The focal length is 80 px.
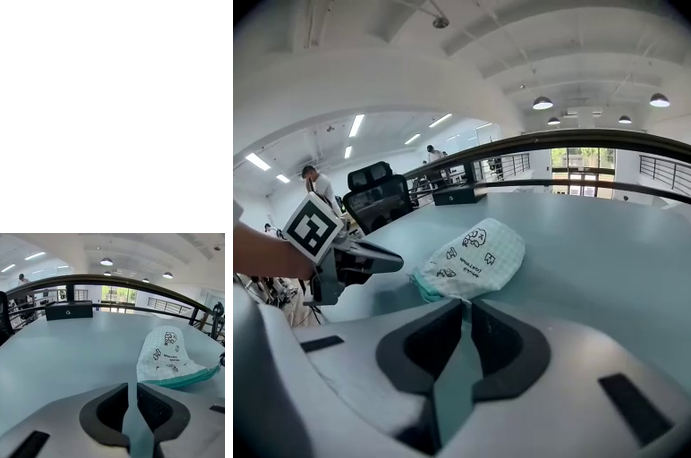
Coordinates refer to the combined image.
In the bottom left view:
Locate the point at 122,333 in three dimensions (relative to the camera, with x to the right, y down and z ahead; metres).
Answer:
(0.037, -0.049, 0.316)

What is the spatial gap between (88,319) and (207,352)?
0.586 meters

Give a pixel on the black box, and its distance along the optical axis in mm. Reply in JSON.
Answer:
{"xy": [69, 310], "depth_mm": 392}

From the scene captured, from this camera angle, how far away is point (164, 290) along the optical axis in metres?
0.561

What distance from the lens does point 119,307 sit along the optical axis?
698 millimetres

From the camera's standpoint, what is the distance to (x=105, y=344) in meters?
0.247

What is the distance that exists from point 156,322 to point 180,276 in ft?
19.350

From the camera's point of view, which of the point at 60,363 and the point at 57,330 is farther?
the point at 57,330

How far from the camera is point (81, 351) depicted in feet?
0.726

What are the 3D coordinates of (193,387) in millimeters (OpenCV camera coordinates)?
(166, 96, 114)

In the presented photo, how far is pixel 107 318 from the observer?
44.5cm

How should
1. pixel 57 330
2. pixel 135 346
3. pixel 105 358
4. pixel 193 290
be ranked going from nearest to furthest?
1. pixel 105 358
2. pixel 135 346
3. pixel 57 330
4. pixel 193 290

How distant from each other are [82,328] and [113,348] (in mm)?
170

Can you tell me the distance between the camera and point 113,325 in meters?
0.375

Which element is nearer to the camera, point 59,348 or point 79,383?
point 79,383

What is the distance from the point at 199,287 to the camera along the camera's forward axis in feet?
7.471

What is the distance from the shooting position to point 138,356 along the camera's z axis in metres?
0.209

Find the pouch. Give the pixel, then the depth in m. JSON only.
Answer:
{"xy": [169, 357], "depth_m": 0.164}
